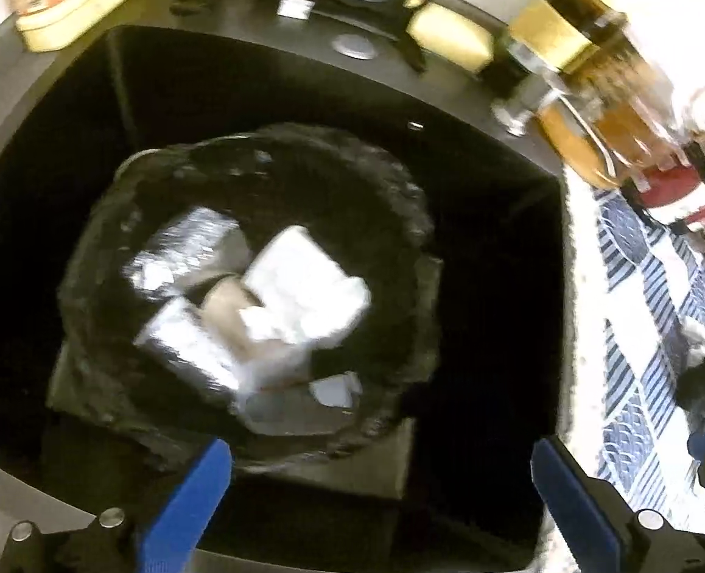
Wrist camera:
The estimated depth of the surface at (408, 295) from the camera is 269mm.
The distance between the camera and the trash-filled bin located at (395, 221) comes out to 277mm.
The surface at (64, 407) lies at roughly 166mm from the camera.
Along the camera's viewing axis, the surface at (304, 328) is 264mm out.
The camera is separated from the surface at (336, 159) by 277mm.
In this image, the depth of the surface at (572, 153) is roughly 277mm.
